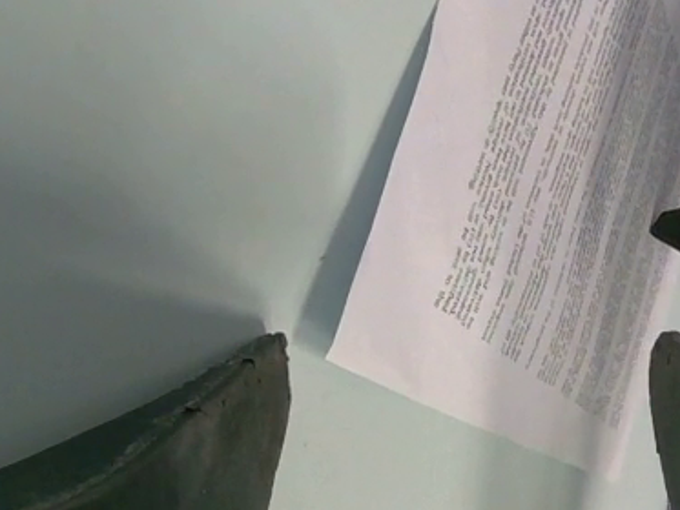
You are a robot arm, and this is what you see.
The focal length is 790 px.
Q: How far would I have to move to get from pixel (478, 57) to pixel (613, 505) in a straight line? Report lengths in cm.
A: around 30.1cm
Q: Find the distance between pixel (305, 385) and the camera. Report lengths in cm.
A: around 16.6cm
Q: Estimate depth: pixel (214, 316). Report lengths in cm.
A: around 14.1cm
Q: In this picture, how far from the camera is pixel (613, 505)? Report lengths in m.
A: around 0.403m
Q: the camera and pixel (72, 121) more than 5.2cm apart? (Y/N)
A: Y
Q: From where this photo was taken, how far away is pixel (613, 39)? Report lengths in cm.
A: around 26.5cm
